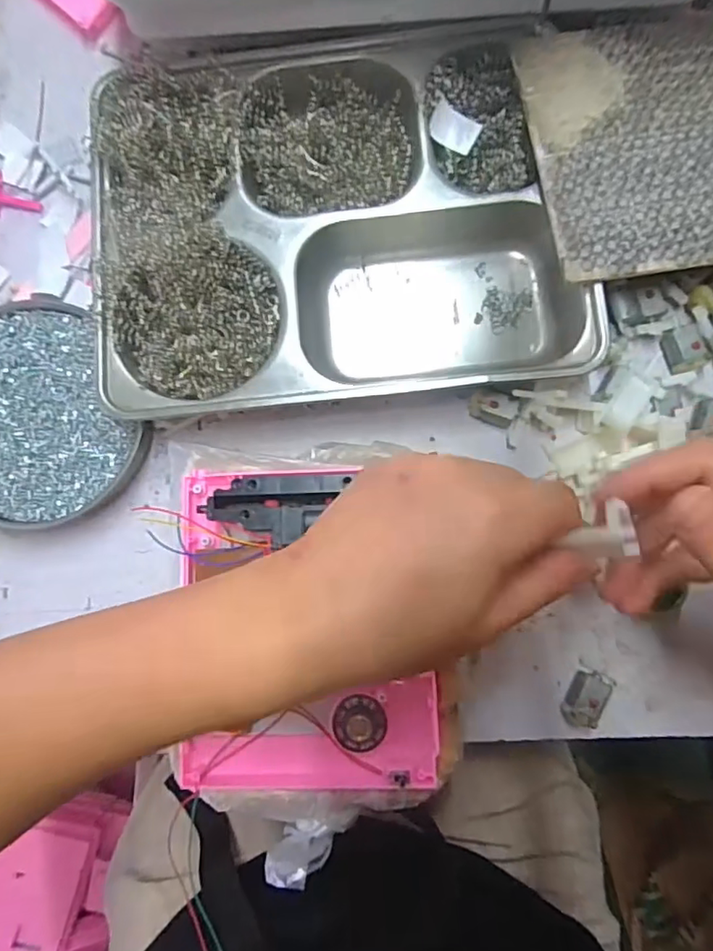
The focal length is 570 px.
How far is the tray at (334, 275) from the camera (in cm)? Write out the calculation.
Edges: (95, 284), (602, 288)
Real span ≈ 30.1 cm
Span in pixels = √((602 − 95)² + (288 − 284)²) = 507 px
Depth = focal length × real span ÷ span in pixels = 570 × 30.1 ÷ 507 = 33.8 cm
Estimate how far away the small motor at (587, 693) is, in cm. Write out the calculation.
Edges: (598, 671), (573, 727)
Real span ≈ 3.4 cm
Span in pixels = √((598 − 573)² + (727 − 671)²) = 61 px
Depth = focal length × real span ÷ span in pixels = 570 × 3.4 ÷ 61 = 31.8 cm
